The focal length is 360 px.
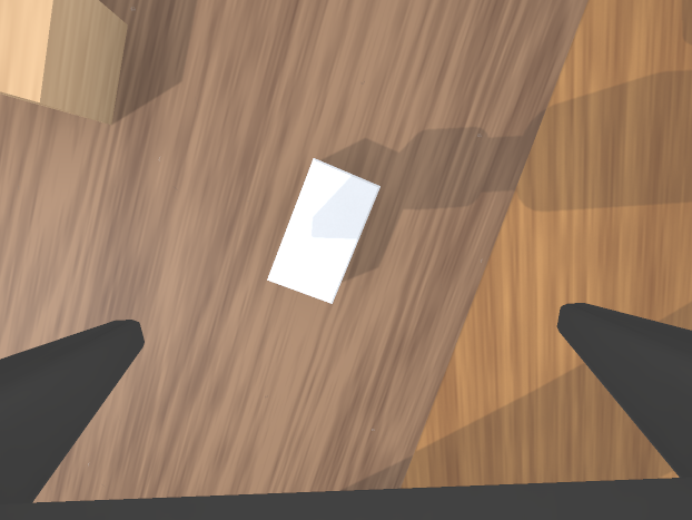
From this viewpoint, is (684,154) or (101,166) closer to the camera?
(101,166)

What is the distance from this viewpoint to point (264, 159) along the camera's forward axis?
17.2 centimetres

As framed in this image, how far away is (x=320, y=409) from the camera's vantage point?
199 mm

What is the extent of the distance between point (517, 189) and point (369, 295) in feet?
0.306

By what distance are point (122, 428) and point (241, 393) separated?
0.064 m

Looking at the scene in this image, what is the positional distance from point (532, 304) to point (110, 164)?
223mm

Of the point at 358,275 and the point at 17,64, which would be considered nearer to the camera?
the point at 17,64

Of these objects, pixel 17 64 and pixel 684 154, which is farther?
pixel 684 154

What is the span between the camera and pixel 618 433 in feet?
0.714

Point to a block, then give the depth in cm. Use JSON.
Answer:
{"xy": [58, 50], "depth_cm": 12.5}

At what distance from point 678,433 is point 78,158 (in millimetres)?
220

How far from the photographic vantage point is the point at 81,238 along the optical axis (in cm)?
17.4

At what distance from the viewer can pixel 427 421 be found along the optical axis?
20.7 cm

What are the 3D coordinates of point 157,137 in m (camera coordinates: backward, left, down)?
(-0.167, 0.086, -0.056)

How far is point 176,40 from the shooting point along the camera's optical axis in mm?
160

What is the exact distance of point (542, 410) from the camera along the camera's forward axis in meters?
0.211

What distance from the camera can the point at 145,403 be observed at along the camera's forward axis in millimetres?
191

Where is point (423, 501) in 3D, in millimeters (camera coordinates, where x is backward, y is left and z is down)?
(-28, -6, 19)
